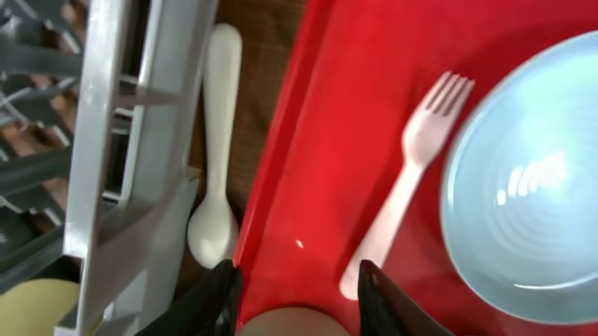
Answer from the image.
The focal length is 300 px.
<question>In the unaltered camera image, is the white fork at <410, 177> to the left or right of the gripper?
Options: left | right</question>
<answer>right</answer>
<question>In this frame rotated by 180 degrees, is the white spoon at <217, 168> to the right or left of the white fork at <410, 177>?
Options: right | left</question>
<answer>right</answer>
